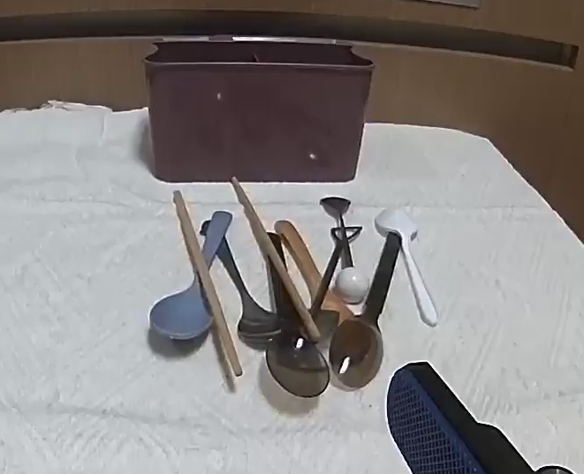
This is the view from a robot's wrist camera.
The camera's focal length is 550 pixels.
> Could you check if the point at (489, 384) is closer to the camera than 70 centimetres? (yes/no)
Yes.
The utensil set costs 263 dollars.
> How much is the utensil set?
263 dollars.
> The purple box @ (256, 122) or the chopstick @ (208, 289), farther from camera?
The purple box.
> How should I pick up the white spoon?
Grip it gently by its handle and lift it straight up, away from the dark spoon touching it.
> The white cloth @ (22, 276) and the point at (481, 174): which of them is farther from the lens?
The point at (481, 174).
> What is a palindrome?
A palindrome is a word or phrase that reads the same forwards and backwards, such as "level".
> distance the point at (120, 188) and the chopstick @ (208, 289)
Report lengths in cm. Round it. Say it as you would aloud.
Sixteen centimetres.
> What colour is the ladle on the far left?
The ladle on the far left is greyish blue.
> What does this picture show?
A robot's gripper is near a group of spoons, ladles and wooden sticks laid on a white cloth, with an open container behind them.
